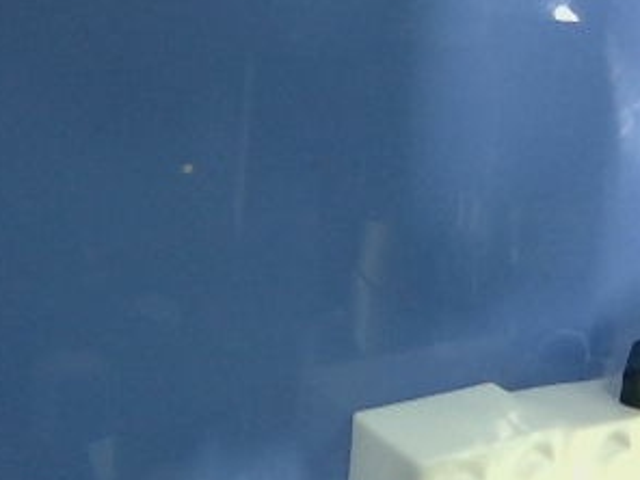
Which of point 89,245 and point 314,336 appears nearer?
point 89,245

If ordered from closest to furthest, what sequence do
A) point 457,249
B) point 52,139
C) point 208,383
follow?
point 52,139, point 208,383, point 457,249

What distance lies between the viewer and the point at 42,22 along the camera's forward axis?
0.129 meters

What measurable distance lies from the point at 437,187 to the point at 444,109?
0.014 meters

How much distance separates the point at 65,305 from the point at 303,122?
45 millimetres

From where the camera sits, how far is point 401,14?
6.26 inches

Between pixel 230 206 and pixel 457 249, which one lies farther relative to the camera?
pixel 457 249

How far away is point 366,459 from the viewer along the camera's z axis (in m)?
0.175

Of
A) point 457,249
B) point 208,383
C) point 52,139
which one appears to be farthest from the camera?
point 457,249

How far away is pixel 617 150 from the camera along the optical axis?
19.5cm

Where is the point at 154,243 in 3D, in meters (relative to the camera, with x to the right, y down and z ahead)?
(-0.024, 0.000, 0.147)

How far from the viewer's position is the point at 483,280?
18.5 centimetres

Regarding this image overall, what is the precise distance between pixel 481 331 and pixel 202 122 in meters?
0.072

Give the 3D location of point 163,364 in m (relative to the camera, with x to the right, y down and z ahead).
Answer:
(-0.024, 0.019, 0.154)

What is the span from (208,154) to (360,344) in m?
0.047

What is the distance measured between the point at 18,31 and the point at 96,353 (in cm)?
4.8

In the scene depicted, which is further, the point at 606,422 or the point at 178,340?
the point at 606,422

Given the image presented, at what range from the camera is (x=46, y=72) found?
132 mm

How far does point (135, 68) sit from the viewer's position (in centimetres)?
13.8

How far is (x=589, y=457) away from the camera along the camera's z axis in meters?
0.178

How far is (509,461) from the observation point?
0.555ft

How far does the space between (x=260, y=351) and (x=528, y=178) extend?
60 mm

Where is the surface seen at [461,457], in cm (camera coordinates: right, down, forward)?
(2.3, 3.5, 16.4)
